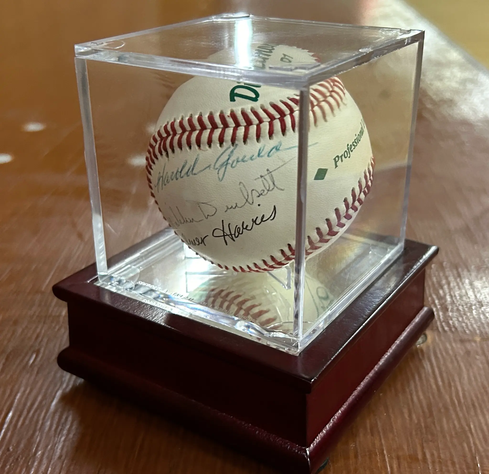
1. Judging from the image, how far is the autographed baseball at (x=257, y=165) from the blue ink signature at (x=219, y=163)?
Approximately 0.013 m.
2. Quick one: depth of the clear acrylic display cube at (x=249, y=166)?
It's about 0.295 m away.
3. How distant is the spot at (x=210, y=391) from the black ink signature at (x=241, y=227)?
That's roughly 0.054 m.
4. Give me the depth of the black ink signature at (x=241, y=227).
Roughly 0.305 m.
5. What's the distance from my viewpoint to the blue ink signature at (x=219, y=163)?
About 0.299 m.
